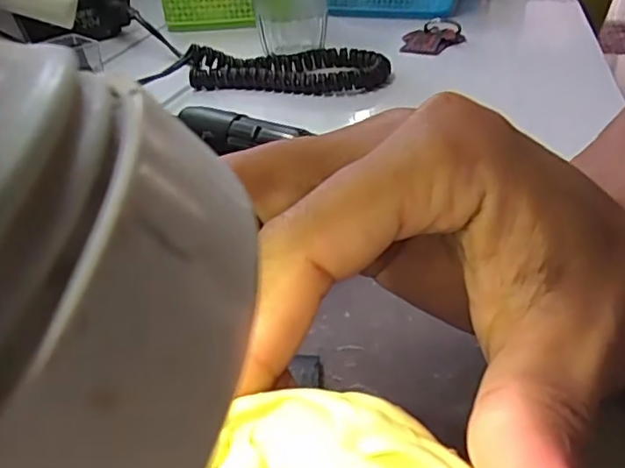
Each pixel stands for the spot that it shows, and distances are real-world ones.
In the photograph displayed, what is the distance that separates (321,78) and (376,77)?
41 mm

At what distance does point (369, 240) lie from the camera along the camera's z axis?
119 mm

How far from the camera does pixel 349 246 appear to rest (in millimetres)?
118

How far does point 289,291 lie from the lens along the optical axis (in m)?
0.113

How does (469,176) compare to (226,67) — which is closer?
(469,176)

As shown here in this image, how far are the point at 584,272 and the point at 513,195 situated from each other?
0.023m

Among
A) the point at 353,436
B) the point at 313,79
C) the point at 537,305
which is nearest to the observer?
the point at 353,436

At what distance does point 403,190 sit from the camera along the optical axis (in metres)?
0.121

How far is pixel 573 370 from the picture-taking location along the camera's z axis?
0.109 meters

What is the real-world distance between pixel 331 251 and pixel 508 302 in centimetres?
3.9

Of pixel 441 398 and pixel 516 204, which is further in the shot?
pixel 441 398

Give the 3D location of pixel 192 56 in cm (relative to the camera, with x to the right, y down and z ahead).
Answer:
(-8.9, -13.2, 45.2)

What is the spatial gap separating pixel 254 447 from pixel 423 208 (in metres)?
0.056

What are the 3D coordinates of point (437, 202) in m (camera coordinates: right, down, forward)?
(0.025, -0.006, 0.123)

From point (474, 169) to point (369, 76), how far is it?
319 mm

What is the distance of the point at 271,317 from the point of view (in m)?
0.113

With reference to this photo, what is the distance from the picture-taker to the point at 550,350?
113 millimetres

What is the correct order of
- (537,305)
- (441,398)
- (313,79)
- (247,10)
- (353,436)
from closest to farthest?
(353,436) → (537,305) → (441,398) → (313,79) → (247,10)

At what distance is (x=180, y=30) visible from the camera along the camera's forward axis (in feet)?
1.914

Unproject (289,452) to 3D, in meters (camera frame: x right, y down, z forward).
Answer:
(-0.004, 0.039, 0.108)

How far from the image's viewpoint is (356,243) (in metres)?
0.118
